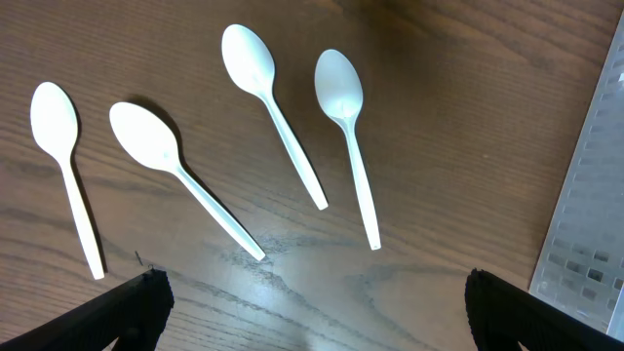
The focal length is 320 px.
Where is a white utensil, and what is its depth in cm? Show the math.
Pixel: (250, 66)
Edges: (228, 26), (323, 192)
Size in pixels = √((323 − 228)² + (192 − 26)²) = 191 px
Actual size ≈ 15.7 cm
Distance = focal length × actual size ÷ size in pixels = 320 × 15.7 ÷ 191 = 26.3 cm
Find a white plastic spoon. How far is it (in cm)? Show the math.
Pixel: (336, 81)
Edges: (328, 49), (378, 248)
Size in pixels = √((378 − 328)² + (248 − 49)²) = 205 px
Actual size ≈ 17.0 cm
Distance = focal length × actual size ÷ size in pixels = 320 × 17.0 ÷ 205 = 26.5 cm
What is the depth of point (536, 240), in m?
0.27
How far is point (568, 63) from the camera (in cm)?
26.0
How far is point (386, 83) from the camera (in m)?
0.26
